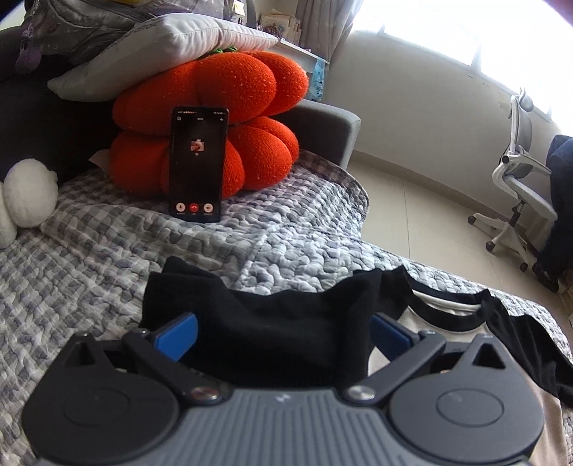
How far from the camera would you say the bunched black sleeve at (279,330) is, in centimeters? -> approx. 19.5 cm
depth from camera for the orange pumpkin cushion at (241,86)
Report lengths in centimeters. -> approx. 31.4 cm
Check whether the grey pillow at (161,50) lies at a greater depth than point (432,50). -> nope
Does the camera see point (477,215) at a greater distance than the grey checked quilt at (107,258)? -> yep
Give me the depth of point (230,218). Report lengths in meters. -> approx. 0.386 m
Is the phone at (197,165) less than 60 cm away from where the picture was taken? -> yep
